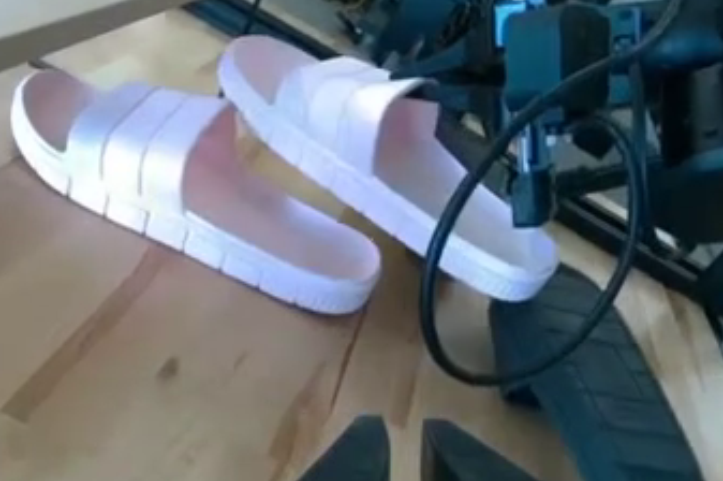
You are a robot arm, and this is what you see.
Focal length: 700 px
As a shutter curtain closes across the frame starting from the right, which is hidden last, the black slide seen at <601, 400> or the pink slide seen at <129, 147>?
(a) the pink slide
(b) the black slide
a

From the camera's view, which side of the pink slide seen at <129, 147> faces away from the black slide seen at <601, 400>, right or left, so a sideways reach there won't hit the black slide seen at <601, 400>?
(a) left
(b) right
a

